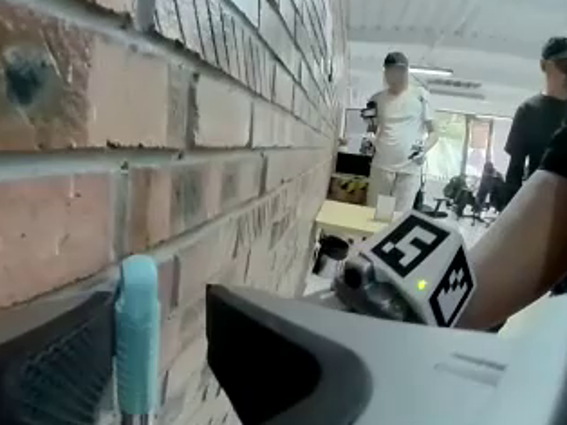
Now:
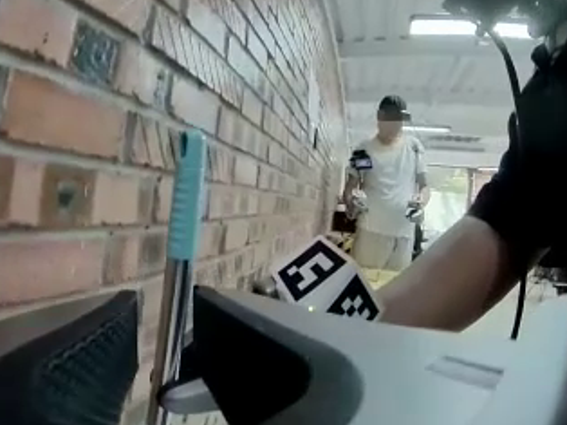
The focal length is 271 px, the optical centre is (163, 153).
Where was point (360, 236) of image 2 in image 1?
[372, 177]
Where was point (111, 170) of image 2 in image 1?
[120, 41]
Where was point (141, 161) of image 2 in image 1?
[170, 37]
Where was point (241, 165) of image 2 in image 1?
[279, 80]
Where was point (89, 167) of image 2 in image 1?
[77, 23]
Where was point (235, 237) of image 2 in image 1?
[273, 174]
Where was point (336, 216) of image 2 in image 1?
[339, 156]
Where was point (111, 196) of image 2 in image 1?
[122, 90]
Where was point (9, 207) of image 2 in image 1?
out of view
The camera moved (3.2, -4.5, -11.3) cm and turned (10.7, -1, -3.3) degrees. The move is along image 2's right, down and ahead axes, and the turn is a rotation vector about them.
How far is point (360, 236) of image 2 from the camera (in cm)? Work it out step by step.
Same point in image 1: (372, 177)
Lens distortion: too large to triangulate
Estimated depth ≈ 154.3 cm
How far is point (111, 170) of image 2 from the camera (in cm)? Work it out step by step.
Same point in image 1: (120, 41)
Lens distortion: too large to triangulate
Estimated depth ≈ 24.1 cm
